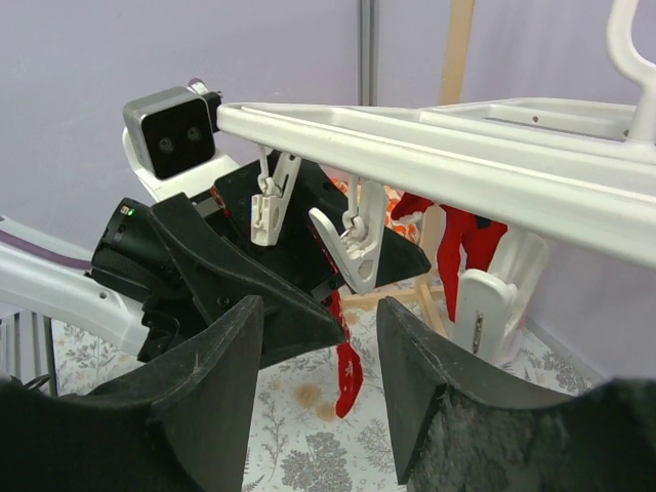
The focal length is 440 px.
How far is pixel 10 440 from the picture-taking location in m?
0.03

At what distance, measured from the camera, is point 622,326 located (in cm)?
59.8

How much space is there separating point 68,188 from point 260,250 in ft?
2.07

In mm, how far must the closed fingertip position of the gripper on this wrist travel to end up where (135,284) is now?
222

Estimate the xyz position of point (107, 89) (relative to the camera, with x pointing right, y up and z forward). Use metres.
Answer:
(-0.348, 0.246, 0.691)

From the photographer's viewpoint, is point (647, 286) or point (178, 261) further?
point (647, 286)

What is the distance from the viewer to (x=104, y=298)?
33.3 cm

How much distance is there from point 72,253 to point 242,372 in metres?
0.30

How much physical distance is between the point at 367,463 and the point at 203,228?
46.3 cm

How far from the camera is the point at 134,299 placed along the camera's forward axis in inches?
12.98

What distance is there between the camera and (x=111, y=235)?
0.31 metres

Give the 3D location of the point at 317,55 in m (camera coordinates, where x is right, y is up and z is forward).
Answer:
(-0.021, 0.356, 0.832)

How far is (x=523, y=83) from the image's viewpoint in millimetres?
600

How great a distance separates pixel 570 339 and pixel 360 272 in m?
0.58

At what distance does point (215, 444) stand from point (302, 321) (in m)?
0.12

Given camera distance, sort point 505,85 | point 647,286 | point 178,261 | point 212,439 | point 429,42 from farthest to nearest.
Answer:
point 429,42
point 505,85
point 647,286
point 178,261
point 212,439

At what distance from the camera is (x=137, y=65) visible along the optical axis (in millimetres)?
693

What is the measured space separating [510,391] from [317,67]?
2.805 ft

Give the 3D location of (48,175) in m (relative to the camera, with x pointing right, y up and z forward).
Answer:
(-0.457, 0.115, 0.713)

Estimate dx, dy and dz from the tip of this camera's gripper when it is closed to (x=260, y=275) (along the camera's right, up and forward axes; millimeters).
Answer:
(-29, 6, 63)

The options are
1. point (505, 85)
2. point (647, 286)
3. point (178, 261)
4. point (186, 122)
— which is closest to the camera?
point (178, 261)

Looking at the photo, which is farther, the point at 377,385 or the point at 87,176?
the point at 87,176

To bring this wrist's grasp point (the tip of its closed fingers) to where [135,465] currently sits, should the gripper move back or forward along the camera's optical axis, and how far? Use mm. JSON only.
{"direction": "back", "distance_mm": 95}

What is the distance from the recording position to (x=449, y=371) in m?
0.08

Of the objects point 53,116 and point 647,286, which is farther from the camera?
point 53,116

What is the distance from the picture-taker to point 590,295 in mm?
628

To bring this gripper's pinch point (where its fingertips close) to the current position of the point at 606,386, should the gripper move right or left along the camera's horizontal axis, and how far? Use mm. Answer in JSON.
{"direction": "right", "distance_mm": 25}
